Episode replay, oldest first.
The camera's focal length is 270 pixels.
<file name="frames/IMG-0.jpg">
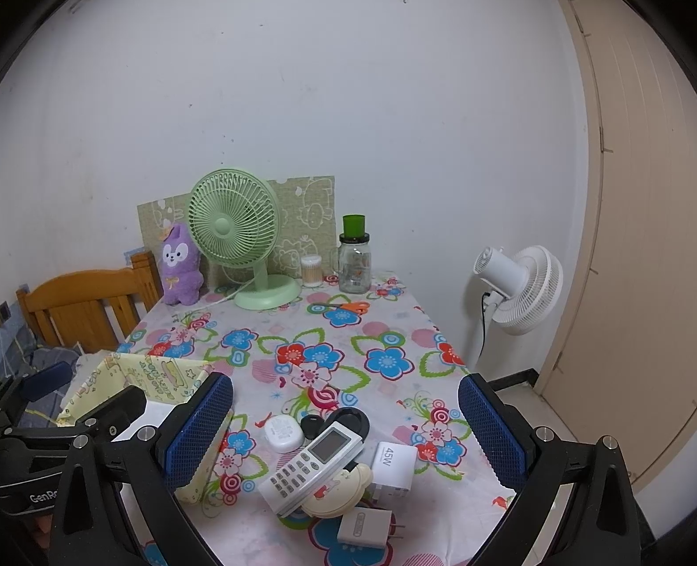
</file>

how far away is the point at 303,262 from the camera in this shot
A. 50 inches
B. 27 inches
B.
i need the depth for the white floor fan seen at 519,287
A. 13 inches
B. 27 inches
B.
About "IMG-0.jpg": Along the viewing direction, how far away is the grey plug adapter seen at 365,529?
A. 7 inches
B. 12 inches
A.
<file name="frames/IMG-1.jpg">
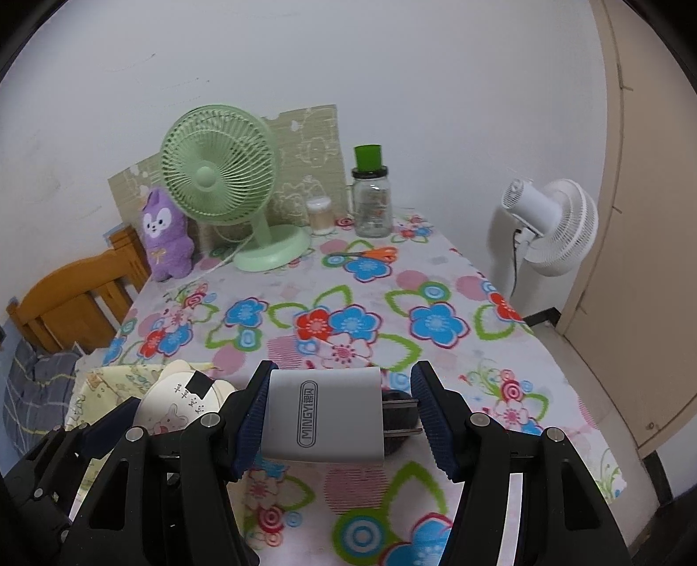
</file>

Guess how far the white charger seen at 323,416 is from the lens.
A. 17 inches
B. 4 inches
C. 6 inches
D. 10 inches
B.
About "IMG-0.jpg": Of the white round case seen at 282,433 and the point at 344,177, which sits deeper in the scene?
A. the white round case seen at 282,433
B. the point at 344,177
B.
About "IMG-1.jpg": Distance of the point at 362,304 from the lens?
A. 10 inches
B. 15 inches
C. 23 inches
B.
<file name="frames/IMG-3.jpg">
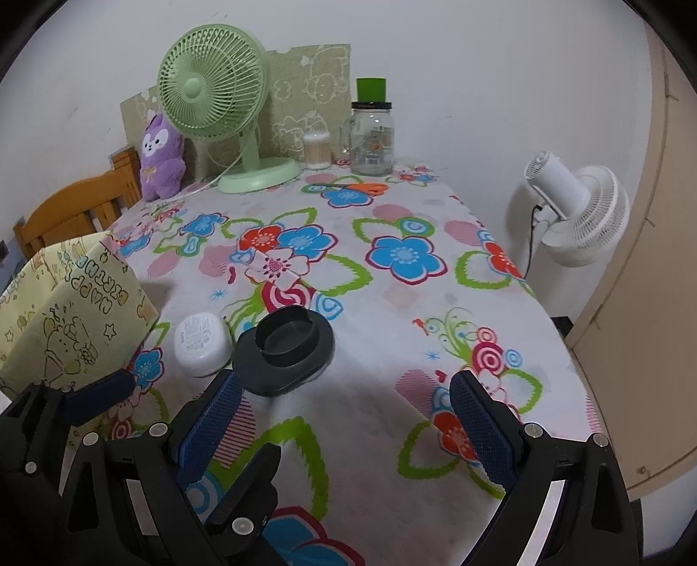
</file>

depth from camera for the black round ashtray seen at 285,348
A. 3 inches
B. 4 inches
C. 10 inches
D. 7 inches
D.
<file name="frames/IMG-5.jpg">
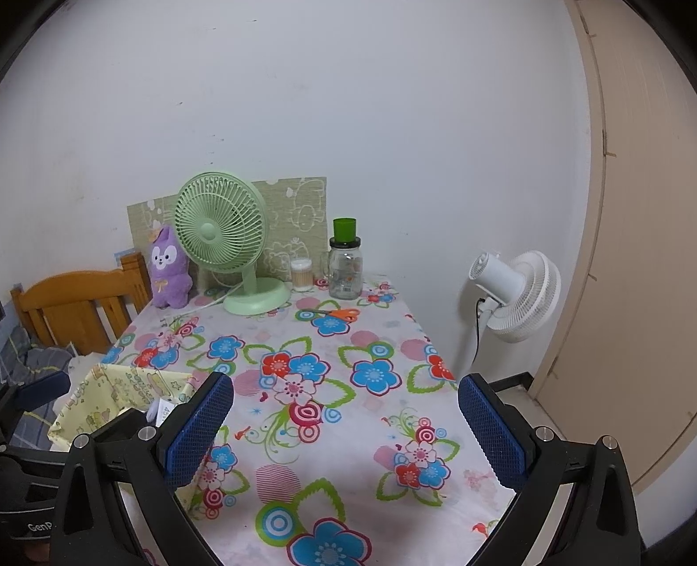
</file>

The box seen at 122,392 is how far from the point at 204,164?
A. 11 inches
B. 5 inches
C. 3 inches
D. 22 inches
D.
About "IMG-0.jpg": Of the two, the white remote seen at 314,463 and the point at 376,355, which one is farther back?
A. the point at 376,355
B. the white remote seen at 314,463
A.
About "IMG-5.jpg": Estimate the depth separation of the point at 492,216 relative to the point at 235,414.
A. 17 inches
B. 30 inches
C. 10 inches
A.
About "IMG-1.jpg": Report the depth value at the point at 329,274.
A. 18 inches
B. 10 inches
A.
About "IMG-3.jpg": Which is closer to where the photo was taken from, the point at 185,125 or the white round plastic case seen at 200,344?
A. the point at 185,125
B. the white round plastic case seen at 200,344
B.
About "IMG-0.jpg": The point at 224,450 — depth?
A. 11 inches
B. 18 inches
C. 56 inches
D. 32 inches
A.
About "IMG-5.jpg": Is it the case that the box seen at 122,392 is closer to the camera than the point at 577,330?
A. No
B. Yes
B.
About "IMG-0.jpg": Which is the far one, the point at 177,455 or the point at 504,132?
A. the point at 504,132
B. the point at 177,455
A.
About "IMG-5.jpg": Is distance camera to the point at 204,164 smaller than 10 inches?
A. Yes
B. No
B.
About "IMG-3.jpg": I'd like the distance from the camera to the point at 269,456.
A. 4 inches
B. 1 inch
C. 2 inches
A.
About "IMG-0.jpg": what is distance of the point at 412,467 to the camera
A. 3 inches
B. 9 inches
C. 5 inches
B.
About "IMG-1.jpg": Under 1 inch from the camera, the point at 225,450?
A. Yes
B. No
B.
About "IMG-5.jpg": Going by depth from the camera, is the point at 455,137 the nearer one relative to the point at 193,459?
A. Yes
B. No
B.
